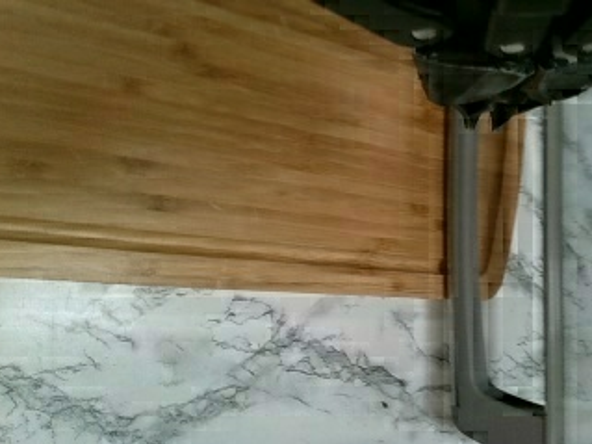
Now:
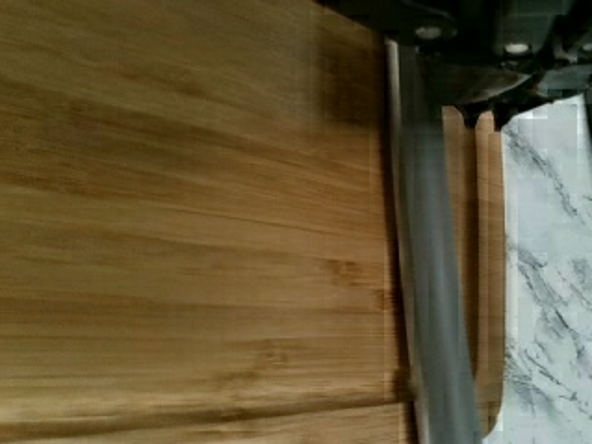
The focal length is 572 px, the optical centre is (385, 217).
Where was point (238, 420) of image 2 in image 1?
[367, 269]
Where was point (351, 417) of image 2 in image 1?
[417, 277]
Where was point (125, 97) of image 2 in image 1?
[326, 130]
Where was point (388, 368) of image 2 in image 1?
[437, 258]
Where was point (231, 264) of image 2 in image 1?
[366, 203]
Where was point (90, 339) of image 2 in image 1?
[313, 230]
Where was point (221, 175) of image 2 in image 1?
[364, 163]
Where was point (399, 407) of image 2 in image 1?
[441, 276]
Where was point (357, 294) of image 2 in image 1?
[425, 221]
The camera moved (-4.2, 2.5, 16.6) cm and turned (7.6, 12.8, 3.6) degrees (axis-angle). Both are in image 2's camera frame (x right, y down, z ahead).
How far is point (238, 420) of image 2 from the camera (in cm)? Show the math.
In image 1: (367, 269)
Lens distortion: small
With the camera's turn undone = (367, 269) rotated by (-7.6, -12.8, -3.6) degrees = (240, 355)
Shift in y = 355 - 420 = -65 px
Pixels from centre = 355 - 217 = 138 px
Depth = (focal length · move down - pixels from centre · move ahead) / shift = (572 · 2.5 - 138 · 16.6) / (-65) = (1430 - 2290.8) / (-65) = -860.8 / (-65) = 13.2 cm
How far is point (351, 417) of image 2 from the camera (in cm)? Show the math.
In image 1: (417, 277)
Lens distortion: small
With the camera's turn undone = (417, 277) rotated by (-7.6, -12.8, -3.6) degrees = (294, 359)
Shift in y = 359 - 417 = -58 px
Pixels from centre = 359 - 217 = 142 px
Depth = (focal length · move down - pixels from centre · move ahead) / shift = (572 · 2.5 - 142 · 16.6) / (-58) = (1430 - 2357.2) / (-58) = -927.2 / (-58) = 16.0 cm
